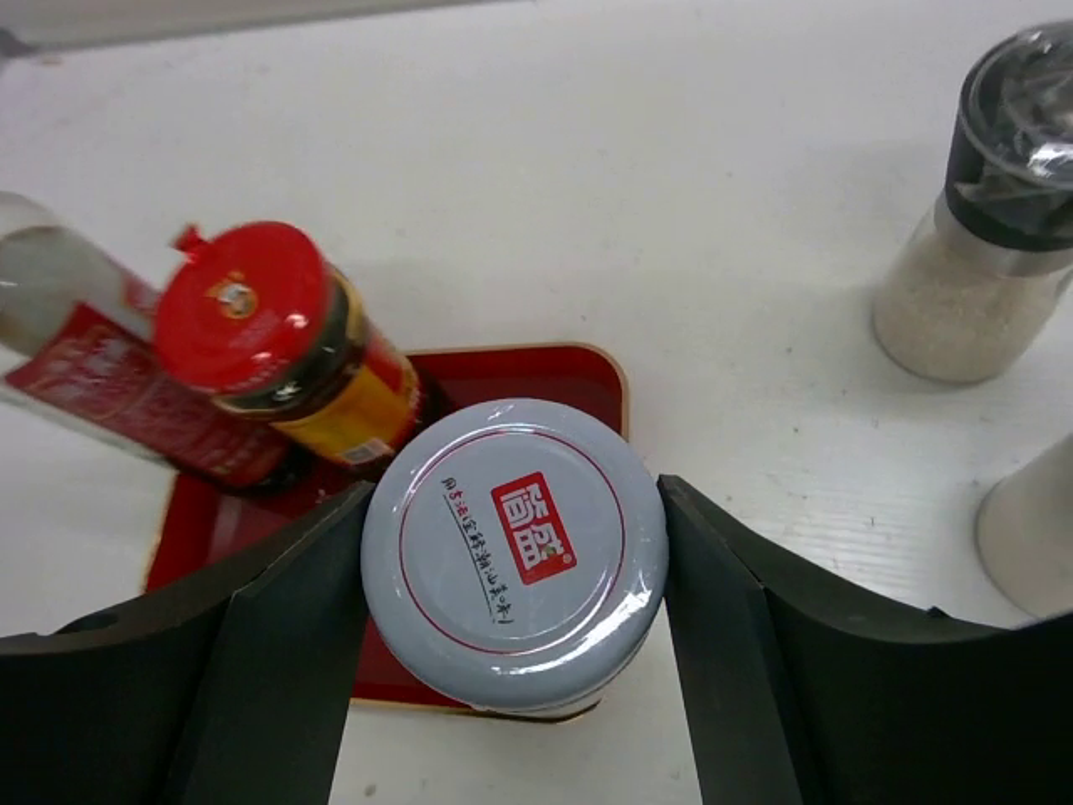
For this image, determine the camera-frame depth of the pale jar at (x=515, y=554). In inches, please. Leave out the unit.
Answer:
4.9
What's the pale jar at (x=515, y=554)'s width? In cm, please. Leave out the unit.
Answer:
5.9
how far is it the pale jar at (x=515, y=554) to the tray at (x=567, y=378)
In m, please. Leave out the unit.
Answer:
0.206
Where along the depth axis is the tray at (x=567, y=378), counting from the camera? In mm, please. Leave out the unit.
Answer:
326
